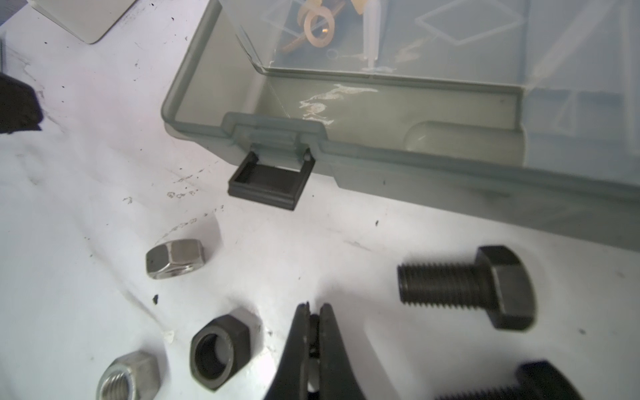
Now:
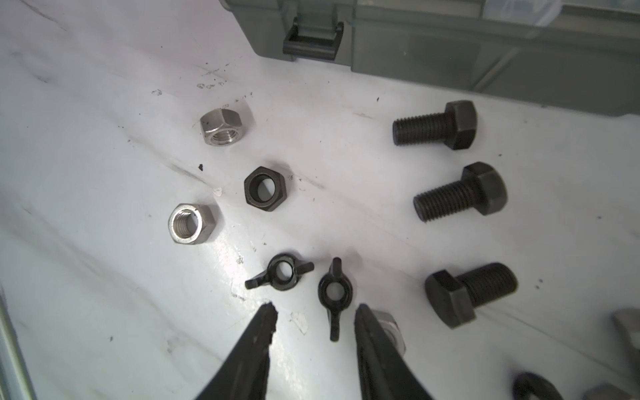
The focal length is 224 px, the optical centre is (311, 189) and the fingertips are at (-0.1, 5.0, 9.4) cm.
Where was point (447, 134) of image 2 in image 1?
[482, 302]
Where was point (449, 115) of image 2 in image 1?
[483, 272]
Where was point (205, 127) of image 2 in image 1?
[149, 267]
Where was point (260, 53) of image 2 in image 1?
[231, 163]
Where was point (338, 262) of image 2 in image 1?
out of view
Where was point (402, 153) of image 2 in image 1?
[413, 312]
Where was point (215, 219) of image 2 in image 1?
[161, 377]
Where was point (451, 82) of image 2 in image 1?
[482, 212]
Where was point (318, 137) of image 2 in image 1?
[297, 272]
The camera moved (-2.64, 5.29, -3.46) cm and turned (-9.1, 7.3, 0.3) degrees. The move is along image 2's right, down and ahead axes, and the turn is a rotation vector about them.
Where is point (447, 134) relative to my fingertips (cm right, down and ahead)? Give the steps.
Match in image 1: (482, 302)
Lens distortion: small
Corrected for the turn = (482, 302) rotated by (9.1, -7.3, -0.3) degrees = (433, 253)
Shift in y = 253 − 134 = 119 px
Pixels from centre = 253 − 189 = 64 px
Depth = (focal length × move down − pixels from centre × move ahead) ÷ shift = (224 × 5.29 − 64 × (-3.46)) ÷ 119 = (1184.96 − (-221.44)) ÷ 119 = 1406.4 ÷ 119 = 11.8 cm
Right of the camera ≈ 7.2 cm
Down from the camera ≈ -2.7 cm
From the fingertips = (right, down, depth) − fingertips = (7.2, -2.7, 11.8) − (-0.1, 5.0, 9.4) = (7.3, -7.7, 2.4) cm
Between the fingers? no
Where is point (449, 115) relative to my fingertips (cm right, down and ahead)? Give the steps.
Match in image 1: (483, 272)
Lens distortion: small
Corrected for the turn = (483, 272) rotated by (9.1, -7.3, -0.3) degrees = (436, 228)
Shift in y = 228 − 115 = 113 px
Pixels from centre = 228 − 189 = 39 px
Depth = (focal length × move down − pixels from centre × move ahead) ÷ shift = (224 × 5.29 − 39 × (-3.46)) ÷ 113 = (1184.96 − (-134.94)) ÷ 113 = 1319.9 ÷ 113 = 11.7 cm
Right of the camera ≈ 7.2 cm
Down from the camera ≈ -3.6 cm
From the fingertips = (right, down, depth) − fingertips = (7.2, -3.6, 11.7) − (-0.1, 5.0, 9.4) = (7.3, -8.6, 2.3) cm
Between the fingers? no
